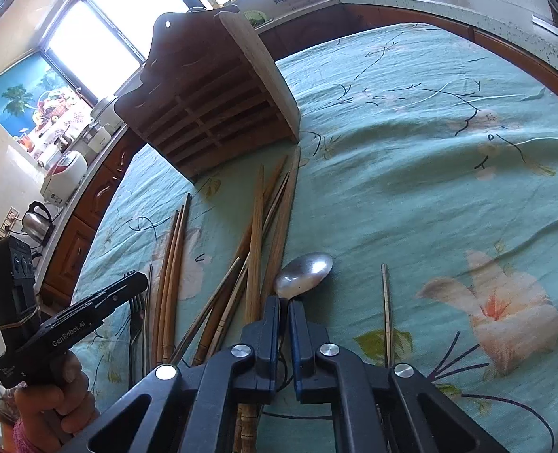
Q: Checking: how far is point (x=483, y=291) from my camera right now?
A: 8.1cm.
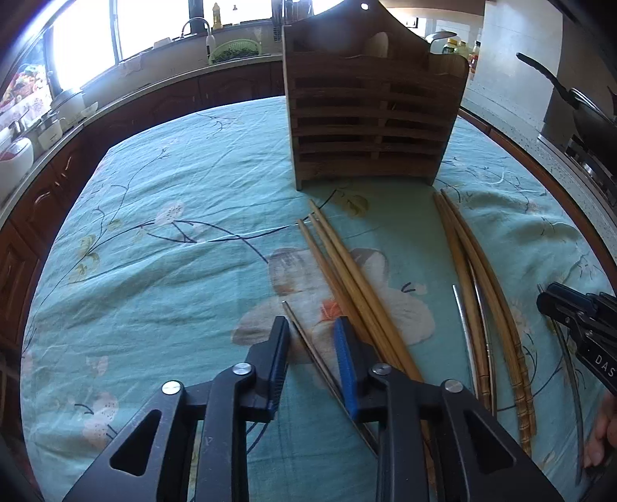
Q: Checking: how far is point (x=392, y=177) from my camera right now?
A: 21.0cm.
